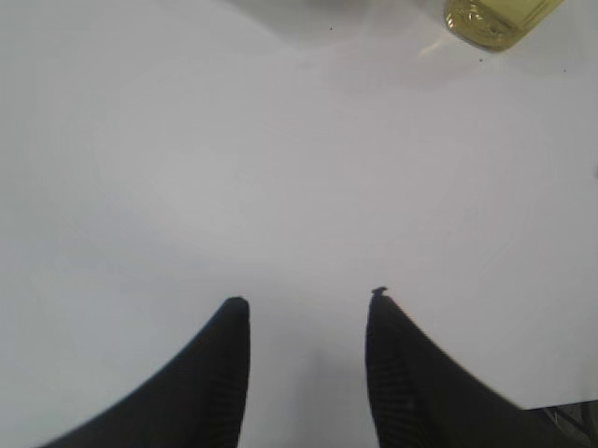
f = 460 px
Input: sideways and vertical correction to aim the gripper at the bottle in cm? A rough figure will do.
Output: Approximately 13 centimetres to the right and 8 centimetres up.
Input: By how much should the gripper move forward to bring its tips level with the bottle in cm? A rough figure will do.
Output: About 26 centimetres, forward only.
